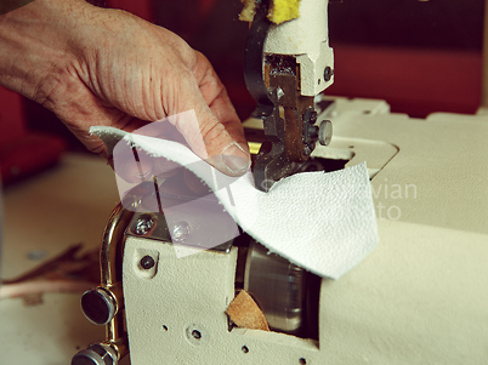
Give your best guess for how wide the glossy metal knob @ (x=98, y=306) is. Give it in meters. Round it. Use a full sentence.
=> The span of the glossy metal knob @ (x=98, y=306) from edge to edge is 0.02 meters.
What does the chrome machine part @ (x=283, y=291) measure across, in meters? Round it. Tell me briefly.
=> Width-wise, the chrome machine part @ (x=283, y=291) comes in at 0.03 meters.
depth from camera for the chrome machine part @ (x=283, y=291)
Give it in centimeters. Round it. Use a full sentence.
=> The z-distance from the camera to the chrome machine part @ (x=283, y=291) is 44 centimeters.
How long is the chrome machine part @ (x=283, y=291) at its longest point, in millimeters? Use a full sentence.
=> In real life, the chrome machine part @ (x=283, y=291) is about 62 millimeters long.
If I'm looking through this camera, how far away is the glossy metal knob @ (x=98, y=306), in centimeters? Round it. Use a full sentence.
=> Relative to the camera, the glossy metal knob @ (x=98, y=306) sits at a depth of 47 centimeters.
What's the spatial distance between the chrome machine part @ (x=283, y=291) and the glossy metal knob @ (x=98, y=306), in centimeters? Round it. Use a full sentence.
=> The direct distance between the chrome machine part @ (x=283, y=291) and the glossy metal knob @ (x=98, y=306) works out to 11 centimeters.
